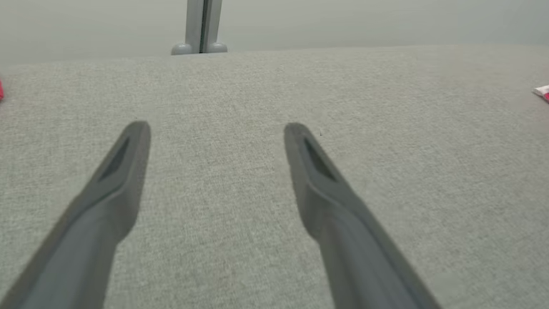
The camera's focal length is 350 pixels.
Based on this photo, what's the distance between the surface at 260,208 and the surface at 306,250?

32 millimeters

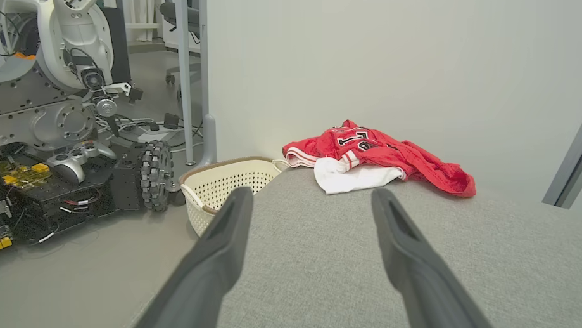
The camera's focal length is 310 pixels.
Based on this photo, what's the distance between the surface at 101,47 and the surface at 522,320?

952 millimeters

